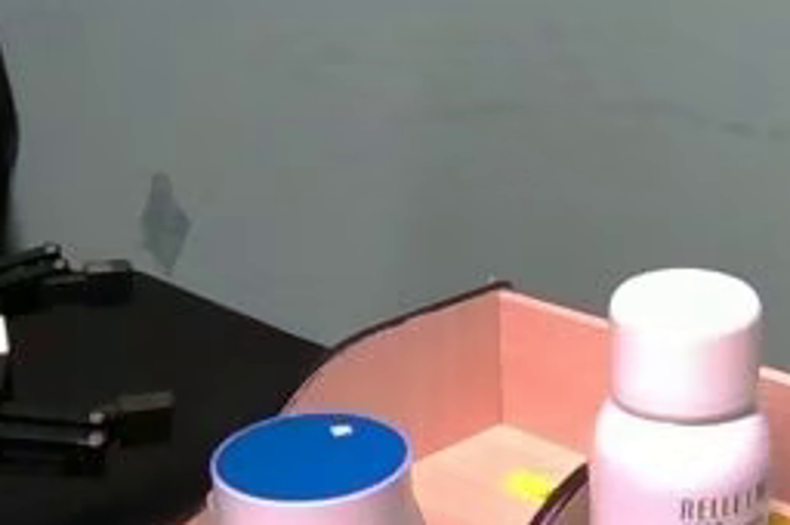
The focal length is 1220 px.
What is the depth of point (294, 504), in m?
0.304
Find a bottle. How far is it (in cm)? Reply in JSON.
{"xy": [680, 427], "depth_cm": 28.0}
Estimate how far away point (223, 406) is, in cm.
69.5
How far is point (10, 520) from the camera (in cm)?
58.0
